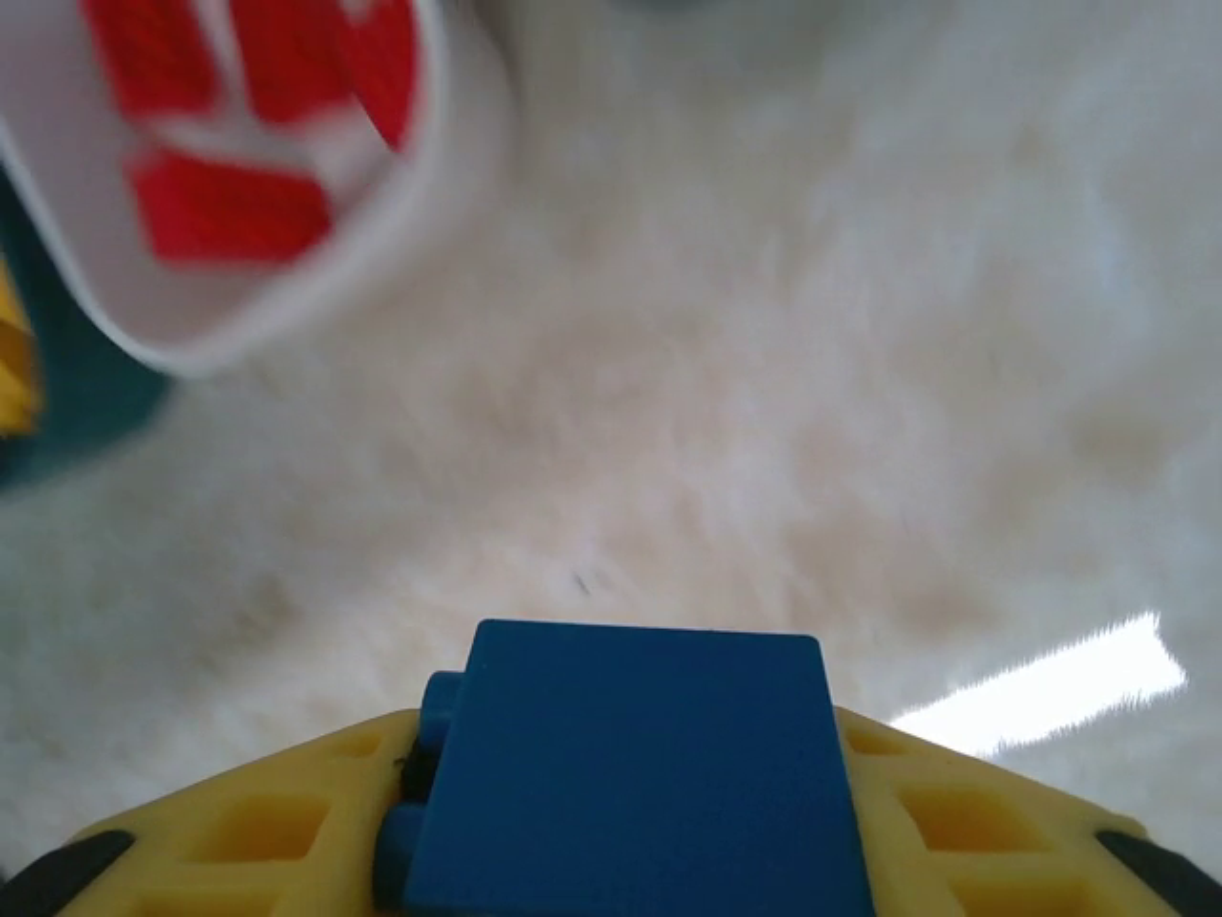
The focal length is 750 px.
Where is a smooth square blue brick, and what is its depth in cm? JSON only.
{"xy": [634, 772], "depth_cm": 7.0}
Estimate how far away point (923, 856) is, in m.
0.059
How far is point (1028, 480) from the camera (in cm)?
21.6
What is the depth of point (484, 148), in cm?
23.5
